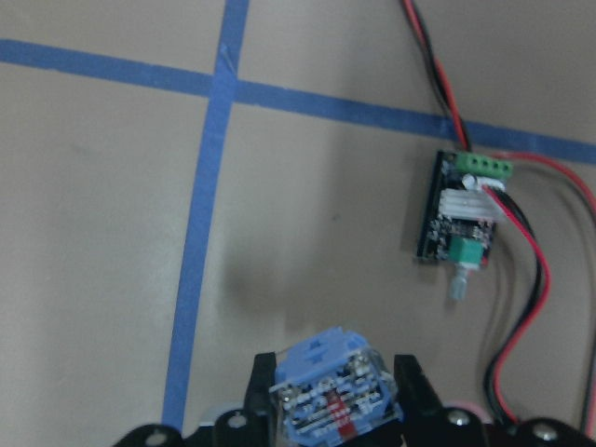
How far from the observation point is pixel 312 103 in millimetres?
190

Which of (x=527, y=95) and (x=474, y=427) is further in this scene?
(x=527, y=95)

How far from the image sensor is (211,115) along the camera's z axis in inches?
7.41

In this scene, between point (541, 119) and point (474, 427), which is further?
point (541, 119)

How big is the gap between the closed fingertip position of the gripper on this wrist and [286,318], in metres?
0.04

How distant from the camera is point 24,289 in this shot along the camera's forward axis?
19.0 centimetres

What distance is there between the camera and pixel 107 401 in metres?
0.20

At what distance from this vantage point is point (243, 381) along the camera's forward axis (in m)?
0.20

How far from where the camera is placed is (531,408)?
210 millimetres

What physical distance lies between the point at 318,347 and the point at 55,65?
0.16 m

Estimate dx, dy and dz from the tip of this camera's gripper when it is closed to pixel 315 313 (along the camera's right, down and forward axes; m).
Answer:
(-0.006, -0.017, 0.038)

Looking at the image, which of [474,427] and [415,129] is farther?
[415,129]

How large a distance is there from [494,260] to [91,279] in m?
0.18

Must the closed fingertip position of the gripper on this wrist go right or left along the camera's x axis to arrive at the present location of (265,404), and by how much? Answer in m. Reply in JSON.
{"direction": "left", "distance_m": 0.022}

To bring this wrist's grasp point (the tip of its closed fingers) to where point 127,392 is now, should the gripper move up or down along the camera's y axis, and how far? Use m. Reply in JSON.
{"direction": "down", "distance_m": 0.019}

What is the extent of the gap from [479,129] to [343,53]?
0.07m

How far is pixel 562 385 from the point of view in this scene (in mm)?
209

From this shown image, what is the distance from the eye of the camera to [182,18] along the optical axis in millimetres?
184

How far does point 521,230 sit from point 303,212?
93 millimetres

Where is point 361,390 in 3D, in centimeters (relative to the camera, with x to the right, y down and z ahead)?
(1.8, 4.8, 12.5)

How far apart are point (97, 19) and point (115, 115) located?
0.132 feet

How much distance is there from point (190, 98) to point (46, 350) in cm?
13.0

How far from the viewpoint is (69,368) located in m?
0.19

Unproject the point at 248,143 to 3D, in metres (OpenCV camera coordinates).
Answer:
(-0.023, -0.036, 0.190)

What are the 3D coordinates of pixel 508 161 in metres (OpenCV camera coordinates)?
(0.096, -0.029, 0.198)
